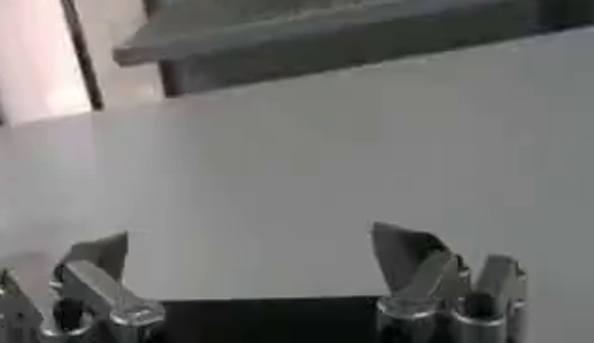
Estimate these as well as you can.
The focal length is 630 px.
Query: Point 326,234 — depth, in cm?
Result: approx. 37.2 centimeters
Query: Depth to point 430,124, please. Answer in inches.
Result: approx. 18.8 inches
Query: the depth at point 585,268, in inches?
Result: approx. 12.1 inches
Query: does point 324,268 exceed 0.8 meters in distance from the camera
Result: nope
